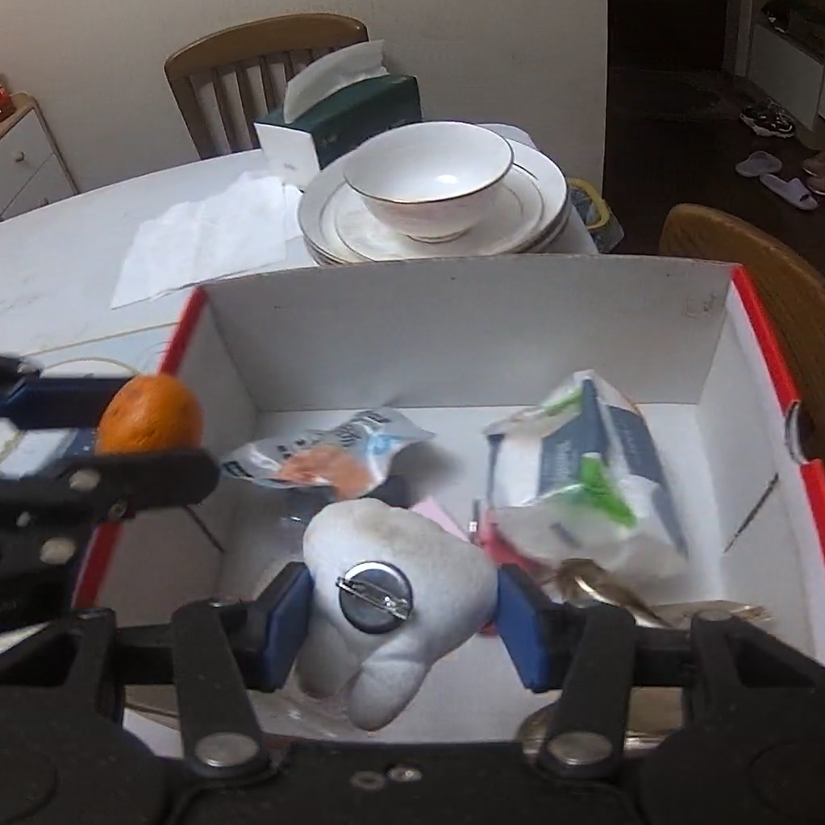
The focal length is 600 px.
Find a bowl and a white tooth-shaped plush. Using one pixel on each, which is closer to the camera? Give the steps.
Bowl: pixel (430, 178), depth ≈ 40.3 cm
White tooth-shaped plush: pixel (452, 578), depth ≈ 13.0 cm
Compare the depths: 13.0 < 40.3
Answer: white tooth-shaped plush
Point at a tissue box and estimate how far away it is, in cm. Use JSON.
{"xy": [359, 113], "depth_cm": 48.8}
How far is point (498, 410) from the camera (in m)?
0.345
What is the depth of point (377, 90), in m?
0.495
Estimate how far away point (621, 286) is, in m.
0.269
